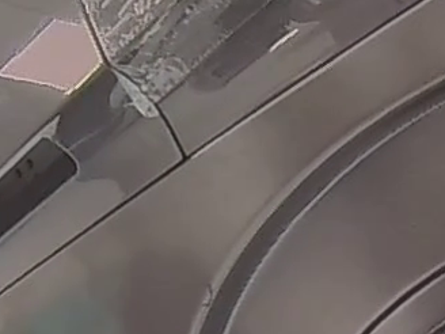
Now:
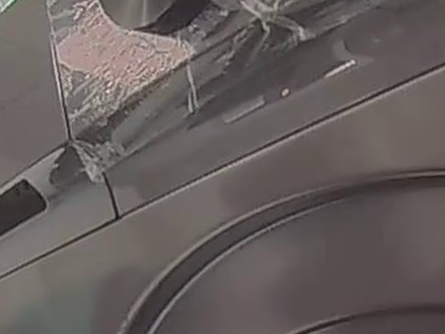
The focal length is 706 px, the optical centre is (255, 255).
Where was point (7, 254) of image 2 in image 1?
[28, 245]
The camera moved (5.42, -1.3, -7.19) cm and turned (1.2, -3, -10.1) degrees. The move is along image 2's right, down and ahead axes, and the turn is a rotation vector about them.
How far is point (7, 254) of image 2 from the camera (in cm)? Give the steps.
Same point in image 1: (28, 245)
Lens distortion: too large to triangulate
Depth ≈ 37.1 cm
